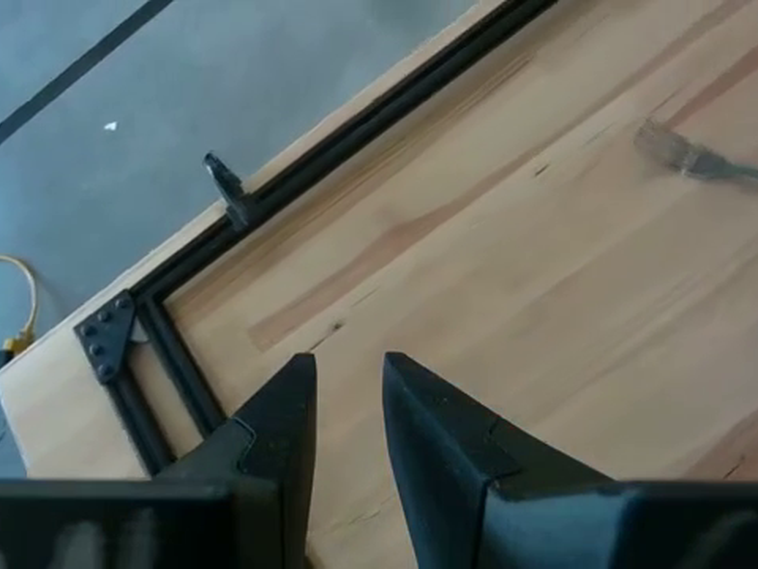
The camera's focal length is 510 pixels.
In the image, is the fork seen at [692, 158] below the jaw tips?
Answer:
no
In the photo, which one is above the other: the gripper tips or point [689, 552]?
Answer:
the gripper tips
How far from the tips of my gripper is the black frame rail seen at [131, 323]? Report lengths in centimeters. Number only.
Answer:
37
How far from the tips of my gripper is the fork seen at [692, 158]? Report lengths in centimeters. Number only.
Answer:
39
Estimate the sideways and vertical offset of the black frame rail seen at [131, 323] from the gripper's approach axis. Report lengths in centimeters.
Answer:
16 left, 12 down
